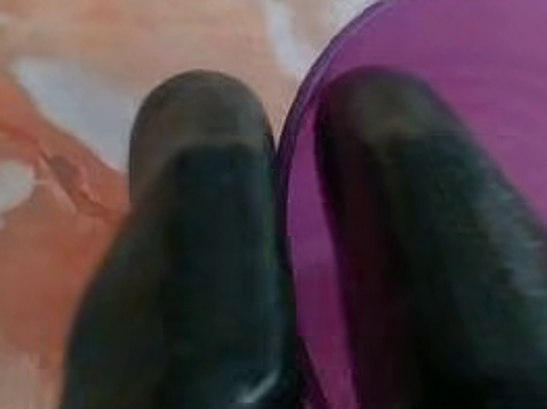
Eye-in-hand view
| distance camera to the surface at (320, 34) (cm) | 20.8 |
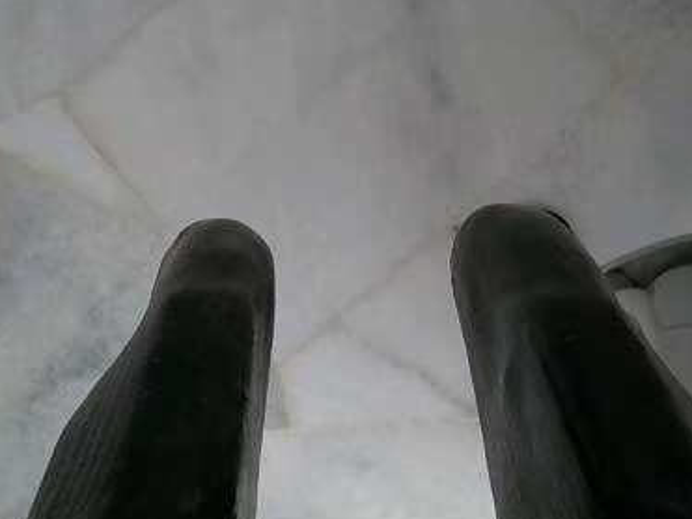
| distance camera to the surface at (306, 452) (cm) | 69.3 |
